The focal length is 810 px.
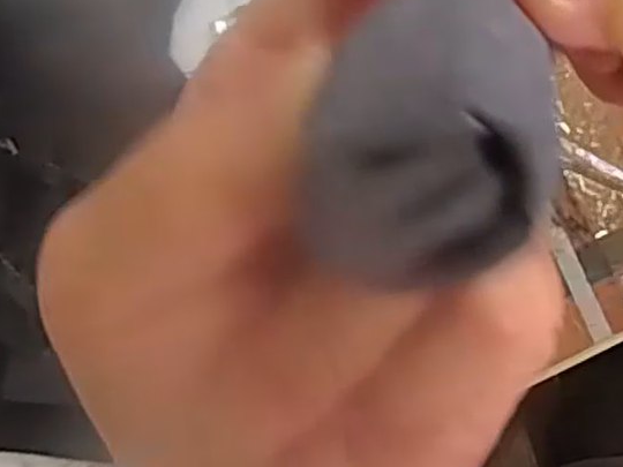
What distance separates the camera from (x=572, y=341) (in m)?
0.35

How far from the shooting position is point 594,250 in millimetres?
357

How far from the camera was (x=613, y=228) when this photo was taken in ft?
1.17

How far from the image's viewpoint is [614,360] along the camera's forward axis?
0.44m

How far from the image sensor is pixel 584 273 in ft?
1.17

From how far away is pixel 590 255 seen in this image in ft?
1.17
